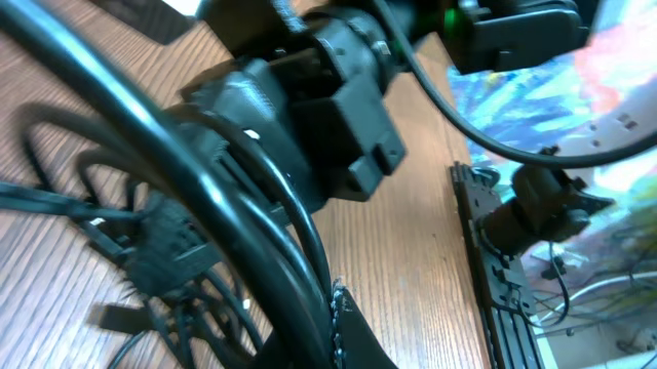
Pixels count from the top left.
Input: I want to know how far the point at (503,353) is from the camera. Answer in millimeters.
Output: 360 millimeters
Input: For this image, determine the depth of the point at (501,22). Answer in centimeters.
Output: 16.0 centimeters
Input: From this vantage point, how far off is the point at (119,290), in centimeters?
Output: 26.5 centimeters
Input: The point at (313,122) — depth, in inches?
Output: 5.0 inches
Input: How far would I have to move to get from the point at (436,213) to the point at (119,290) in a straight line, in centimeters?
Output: 39.1 centimeters
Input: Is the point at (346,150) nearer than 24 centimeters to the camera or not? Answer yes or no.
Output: yes
